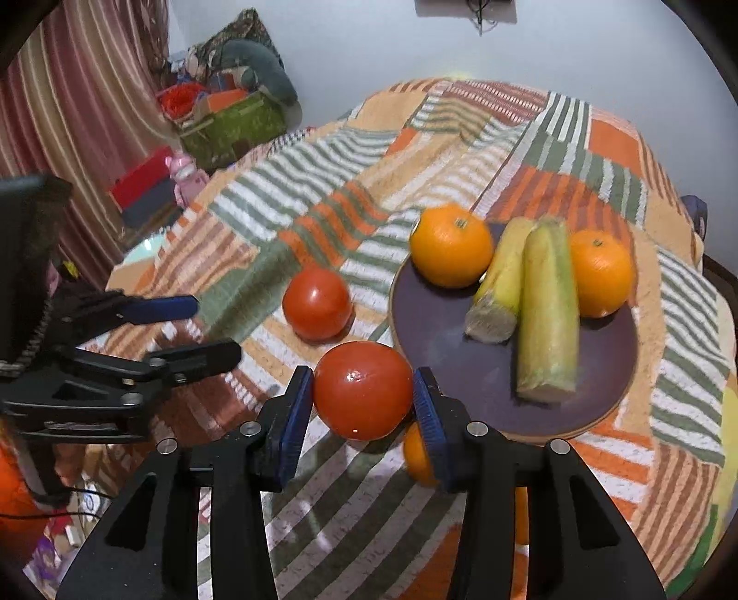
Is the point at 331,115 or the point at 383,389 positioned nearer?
the point at 383,389

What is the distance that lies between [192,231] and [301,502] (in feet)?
1.02

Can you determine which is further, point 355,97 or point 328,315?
point 355,97

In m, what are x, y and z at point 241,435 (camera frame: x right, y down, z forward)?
(-0.035, 0.038, 0.072)

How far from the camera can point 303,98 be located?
1.23 meters

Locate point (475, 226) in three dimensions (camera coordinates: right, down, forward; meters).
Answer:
(0.080, -0.055, 0.183)

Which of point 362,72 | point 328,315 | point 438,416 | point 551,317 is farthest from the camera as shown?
point 362,72

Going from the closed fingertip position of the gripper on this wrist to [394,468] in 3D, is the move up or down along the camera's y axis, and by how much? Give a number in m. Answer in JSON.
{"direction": "down", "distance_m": 0.050}

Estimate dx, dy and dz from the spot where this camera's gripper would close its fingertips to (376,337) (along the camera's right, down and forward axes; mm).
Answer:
(9, -16, 62)

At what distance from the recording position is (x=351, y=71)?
3.374 feet

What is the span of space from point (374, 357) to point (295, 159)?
1.098 feet

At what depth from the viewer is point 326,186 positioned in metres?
0.33

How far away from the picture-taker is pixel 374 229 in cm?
27.8

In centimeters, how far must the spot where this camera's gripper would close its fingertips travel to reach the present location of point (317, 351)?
7.5

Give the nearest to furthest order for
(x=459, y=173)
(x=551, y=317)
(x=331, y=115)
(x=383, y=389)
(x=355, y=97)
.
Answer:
1. (x=383, y=389)
2. (x=551, y=317)
3. (x=459, y=173)
4. (x=355, y=97)
5. (x=331, y=115)

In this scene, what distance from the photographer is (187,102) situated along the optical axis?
1013mm

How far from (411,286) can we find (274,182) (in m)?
0.23

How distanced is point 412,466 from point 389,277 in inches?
5.73

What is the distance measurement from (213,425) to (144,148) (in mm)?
1716

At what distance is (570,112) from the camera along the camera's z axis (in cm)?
34.1

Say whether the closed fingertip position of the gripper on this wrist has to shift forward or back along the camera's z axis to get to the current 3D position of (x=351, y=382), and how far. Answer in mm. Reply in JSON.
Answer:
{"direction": "back", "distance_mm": 23}

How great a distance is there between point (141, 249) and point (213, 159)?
92.3 cm

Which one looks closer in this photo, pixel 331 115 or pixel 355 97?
pixel 355 97

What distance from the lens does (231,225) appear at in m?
0.30

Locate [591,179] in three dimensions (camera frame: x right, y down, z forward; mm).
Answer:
(300, -165, 253)

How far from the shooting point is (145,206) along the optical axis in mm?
718

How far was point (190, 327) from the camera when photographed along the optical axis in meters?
0.21
